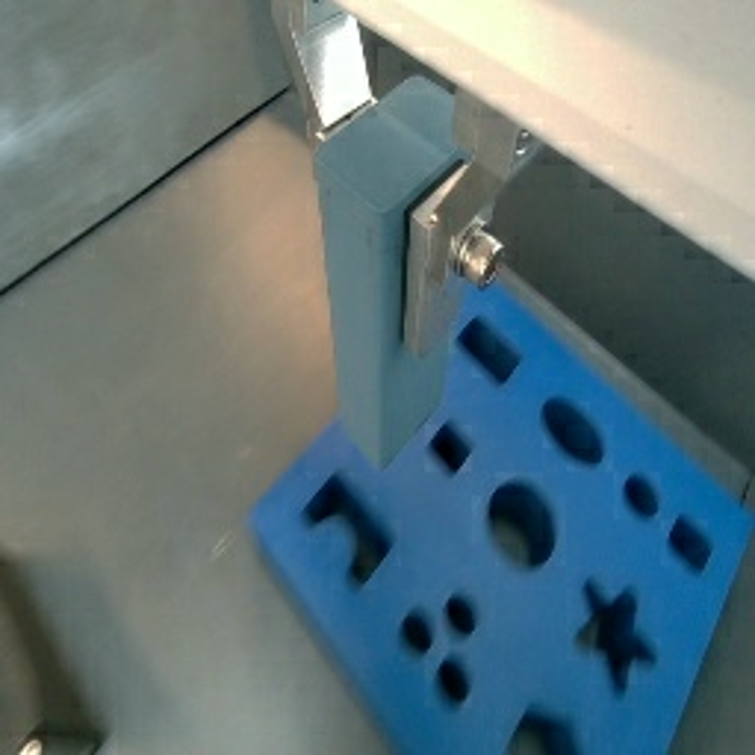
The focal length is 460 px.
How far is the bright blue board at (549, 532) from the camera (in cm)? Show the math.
Real span ≈ 23.2 cm
Endpoints: (375, 718), (650, 426)
Span in the image = √((650 − 375)² + (718 − 426)²) = 401 px
Depth = focal length × real span / span in the image = 460 × 23.2 / 401 = 26.6 cm
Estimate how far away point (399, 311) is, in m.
0.137
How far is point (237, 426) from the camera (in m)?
0.360
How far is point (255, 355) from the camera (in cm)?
38.7
